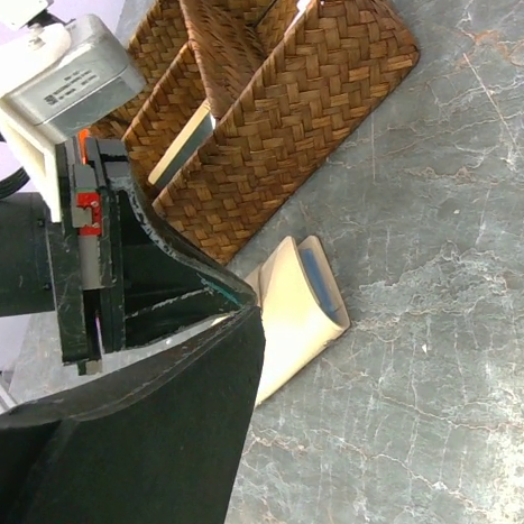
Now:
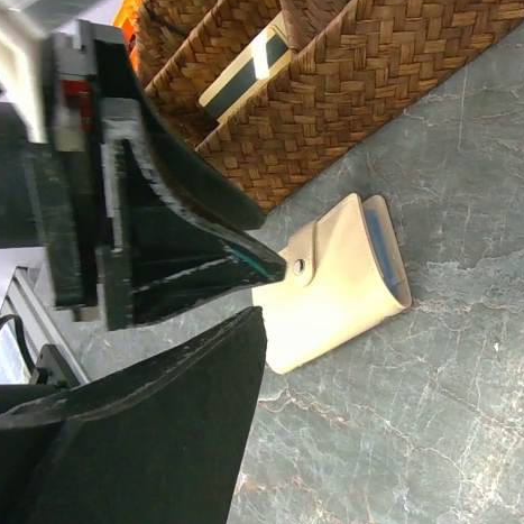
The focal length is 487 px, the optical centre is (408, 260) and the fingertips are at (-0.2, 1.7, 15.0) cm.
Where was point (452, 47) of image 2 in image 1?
[355, 98]
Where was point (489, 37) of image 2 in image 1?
[385, 86]
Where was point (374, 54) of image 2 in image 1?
[286, 113]
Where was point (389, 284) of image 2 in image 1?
[328, 311]
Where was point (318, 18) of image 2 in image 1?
[239, 91]
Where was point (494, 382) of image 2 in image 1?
[426, 380]
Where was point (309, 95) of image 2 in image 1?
[236, 156]
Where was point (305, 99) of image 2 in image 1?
[234, 159]
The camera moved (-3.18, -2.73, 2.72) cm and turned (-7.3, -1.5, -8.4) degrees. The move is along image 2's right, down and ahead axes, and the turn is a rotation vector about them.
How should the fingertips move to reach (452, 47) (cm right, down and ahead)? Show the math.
Same point in image 1: (355, 98)
Lens distortion: small
Without the rotation = (355, 98) rotated by (7.3, 1.5, 8.4) degrees = (396, 21)
Disparity in x = 396 - 452 = -56 px
Pixels from centre = 396 - 408 = -12 px
Depth = (focal length · move right - pixels from centre · move ahead) / disparity = (487 · (-3.18) - (-12) · 2.72) / (-56) = (-1548.66 - (-32.64)) / (-56) = -1516.02 / (-56) = 27.1 cm
Right of the camera = (x - centre x) · depth / focal length = (452 - 408) · 27.1 / 487 = 2.4 cm
Down from the camera = (y - centre y) · depth / focal length = (47 - 260) · 27.1 / 487 = -11.9 cm
From the fingertips = (right, down, depth) - fingertips = (2.4, -11.9, 27.1) - (-0.2, 1.7, 15.0) = (2.6, -13.6, 12.1) cm
Between the fingers? no
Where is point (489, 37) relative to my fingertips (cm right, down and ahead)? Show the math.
Same point in image 1: (385, 86)
Lens distortion: small
Without the rotation = (385, 86) rotated by (7.3, 1.5, 8.4) degrees = (429, 12)
Disparity in x = 429 - 489 = -60 px
Pixels from centre = 429 - 408 = 21 px
Depth = (focal length · move right - pixels from centre · move ahead) / disparity = (487 · (-3.18) - 21 · 2.72) / (-60) = (-1548.66 - 57.12) / (-60) = -1605.78 / (-60) = 26.8 cm
Right of the camera = (x - centre x) · depth / focal length = (489 - 408) · 26.8 / 487 = 4.5 cm
Down from the camera = (y - centre y) · depth / focal length = (37 - 260) · 26.8 / 487 = -12.3 cm
From the fingertips = (right, down, depth) - fingertips = (4.5, -12.3, 26.8) - (-0.2, 1.7, 15.0) = (4.7, -14.0, 11.8) cm
Between the fingers? no
